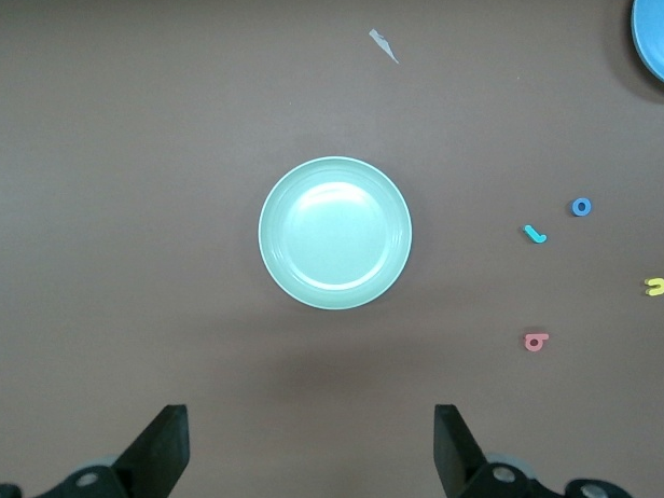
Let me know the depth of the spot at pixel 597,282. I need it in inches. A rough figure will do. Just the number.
22

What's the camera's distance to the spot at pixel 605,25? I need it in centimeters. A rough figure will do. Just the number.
54

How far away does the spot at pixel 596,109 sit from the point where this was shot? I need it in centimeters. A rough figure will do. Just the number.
55

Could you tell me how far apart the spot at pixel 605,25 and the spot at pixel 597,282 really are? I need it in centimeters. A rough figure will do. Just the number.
34

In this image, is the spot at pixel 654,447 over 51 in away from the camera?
no

